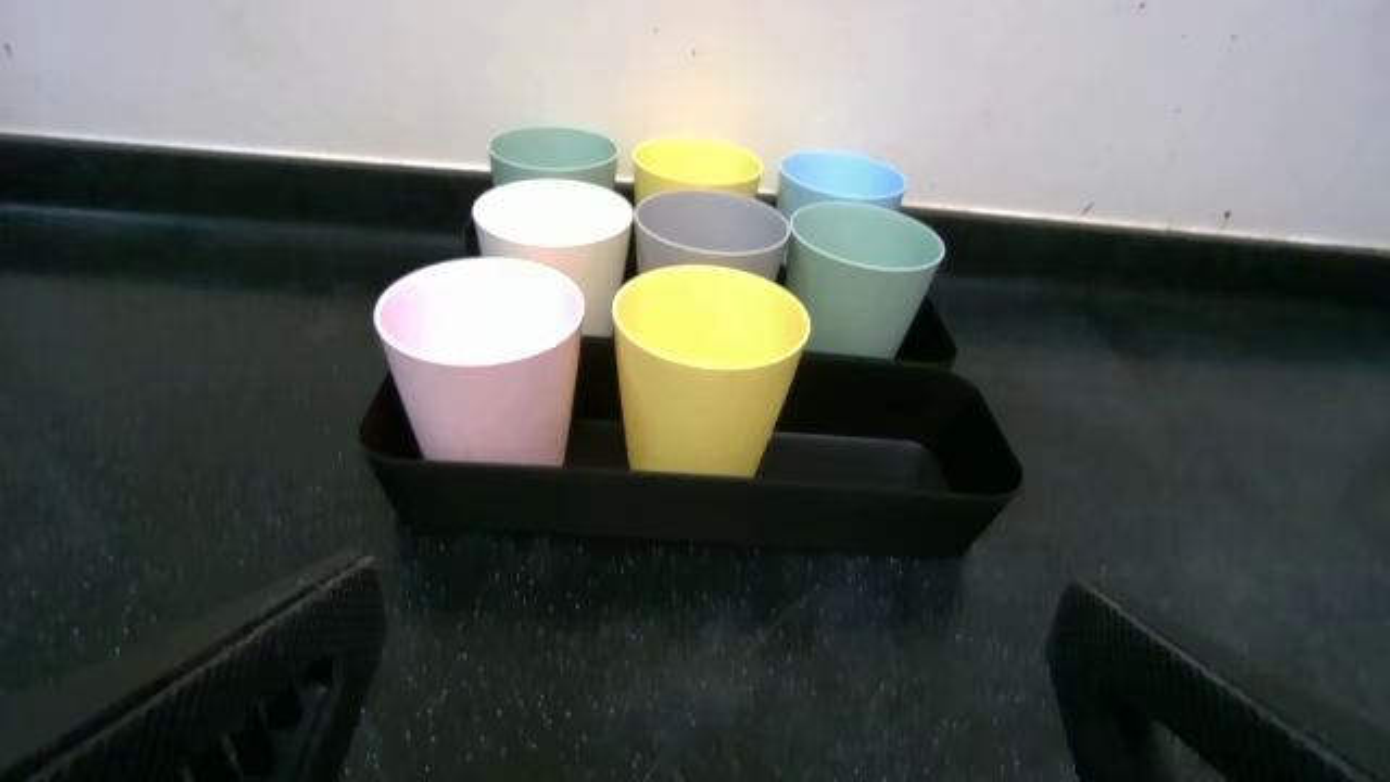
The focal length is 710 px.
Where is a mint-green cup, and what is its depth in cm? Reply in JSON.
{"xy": [576, 148], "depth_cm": 44.4}
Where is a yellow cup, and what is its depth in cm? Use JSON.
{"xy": [711, 324], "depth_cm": 30.7}
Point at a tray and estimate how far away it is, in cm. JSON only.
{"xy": [900, 442], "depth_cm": 35.6}
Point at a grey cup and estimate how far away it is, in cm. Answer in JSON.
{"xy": [702, 226], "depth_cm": 37.1}
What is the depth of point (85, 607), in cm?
24.8
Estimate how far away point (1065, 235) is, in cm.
50.3
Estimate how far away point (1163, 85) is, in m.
0.45
